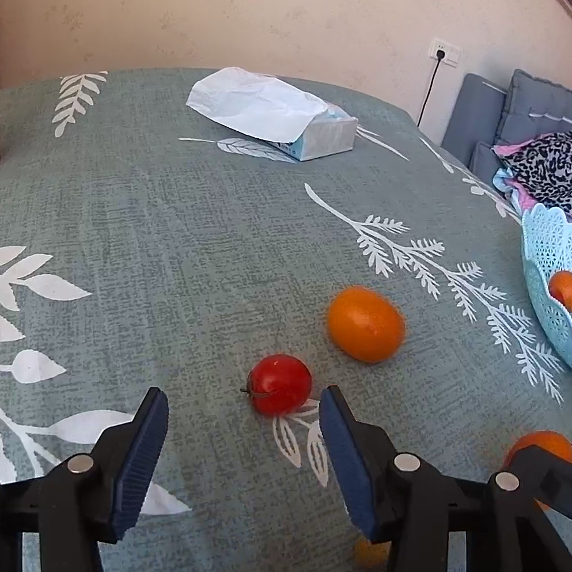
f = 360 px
Operator: Compare the depth of the small round red tomato and the tissue box; which is closer to the camera?
Robot: small round red tomato
Operator: How far should the jaws open to grab the small round red tomato in centimetres? Round it.
Robot: 3
